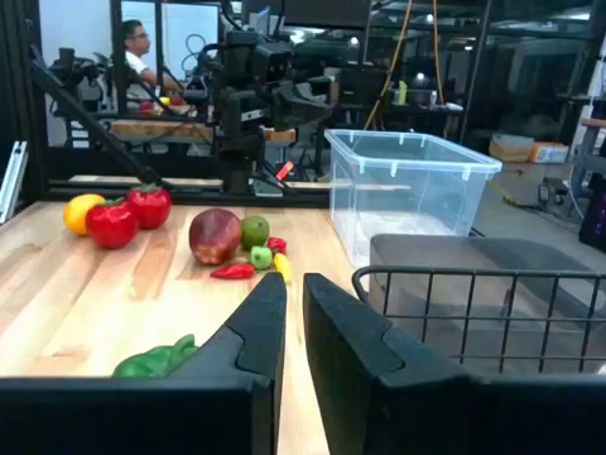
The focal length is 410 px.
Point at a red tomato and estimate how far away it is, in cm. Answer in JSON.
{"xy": [148, 201], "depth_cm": 61.2}
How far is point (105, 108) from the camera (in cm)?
210.8
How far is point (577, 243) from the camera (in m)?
3.05
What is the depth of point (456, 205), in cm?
50.2
